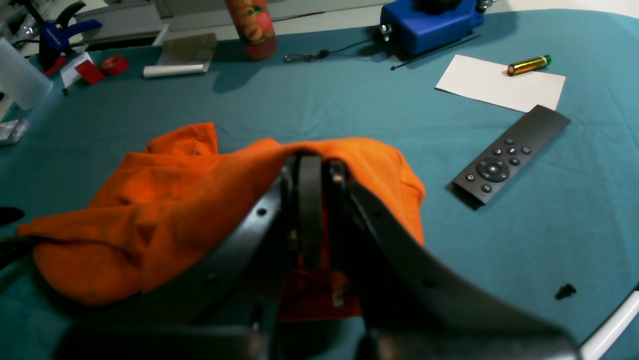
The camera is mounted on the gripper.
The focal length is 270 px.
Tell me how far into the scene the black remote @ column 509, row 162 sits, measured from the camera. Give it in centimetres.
About 29.6 cm.

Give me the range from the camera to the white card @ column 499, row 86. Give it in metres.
About 0.363 m.

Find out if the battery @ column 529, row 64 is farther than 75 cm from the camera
No.

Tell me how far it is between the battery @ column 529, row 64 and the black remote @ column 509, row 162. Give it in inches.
About 6.7 in.

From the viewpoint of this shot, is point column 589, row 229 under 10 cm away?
No.

